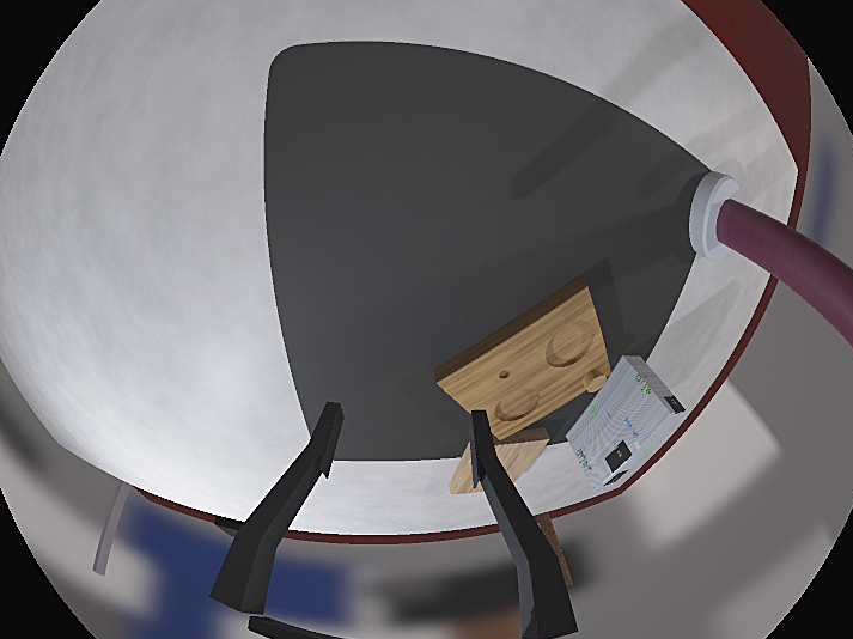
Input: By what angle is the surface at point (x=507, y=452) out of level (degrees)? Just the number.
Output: 2
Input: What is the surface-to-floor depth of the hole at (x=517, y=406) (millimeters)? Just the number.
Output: 4
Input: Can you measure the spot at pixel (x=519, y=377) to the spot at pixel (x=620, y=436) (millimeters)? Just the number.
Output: 144
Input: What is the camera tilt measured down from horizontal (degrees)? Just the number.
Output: 57
